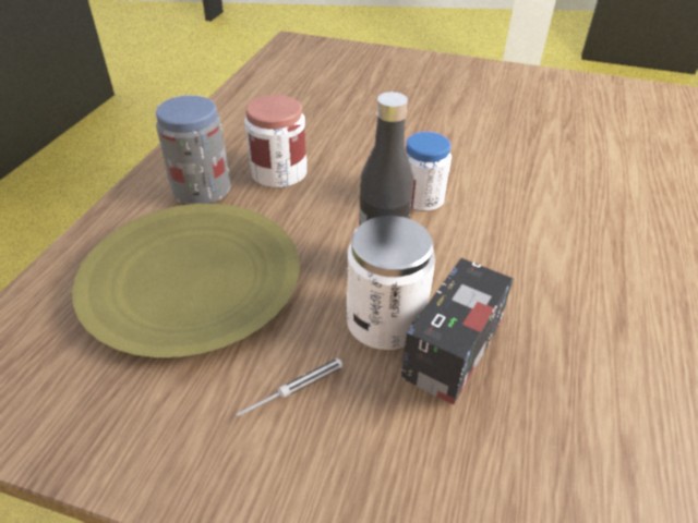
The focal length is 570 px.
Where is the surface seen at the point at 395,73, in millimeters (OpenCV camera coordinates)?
(94, -380, 1154)

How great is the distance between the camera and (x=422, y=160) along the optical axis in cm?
75.9

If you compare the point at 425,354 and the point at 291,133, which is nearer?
the point at 425,354

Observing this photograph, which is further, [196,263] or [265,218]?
[265,218]

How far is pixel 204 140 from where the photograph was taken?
29.56 inches

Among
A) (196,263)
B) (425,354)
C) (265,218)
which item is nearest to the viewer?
(425,354)

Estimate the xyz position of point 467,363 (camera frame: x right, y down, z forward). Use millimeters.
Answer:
(114, 98, 551)

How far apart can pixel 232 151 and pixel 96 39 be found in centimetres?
164.7

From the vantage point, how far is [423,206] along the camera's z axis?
0.81 meters

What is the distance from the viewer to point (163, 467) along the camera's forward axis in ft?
1.73

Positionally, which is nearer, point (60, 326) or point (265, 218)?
point (60, 326)

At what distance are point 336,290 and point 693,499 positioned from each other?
414mm

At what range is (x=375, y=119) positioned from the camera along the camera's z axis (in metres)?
1.01

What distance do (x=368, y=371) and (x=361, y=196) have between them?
0.19m

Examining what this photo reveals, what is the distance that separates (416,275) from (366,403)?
0.14 metres

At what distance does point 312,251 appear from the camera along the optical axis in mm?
752

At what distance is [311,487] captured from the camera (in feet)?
1.69

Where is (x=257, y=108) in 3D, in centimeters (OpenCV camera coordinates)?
(-12.8, -21.5, 80.2)

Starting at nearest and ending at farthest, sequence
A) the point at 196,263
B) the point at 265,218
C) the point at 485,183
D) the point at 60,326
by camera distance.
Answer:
the point at 60,326
the point at 196,263
the point at 265,218
the point at 485,183

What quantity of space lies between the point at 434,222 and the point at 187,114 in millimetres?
362

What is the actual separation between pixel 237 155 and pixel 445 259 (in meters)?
0.39

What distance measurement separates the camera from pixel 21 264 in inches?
63.72

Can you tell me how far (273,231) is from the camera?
2.482ft
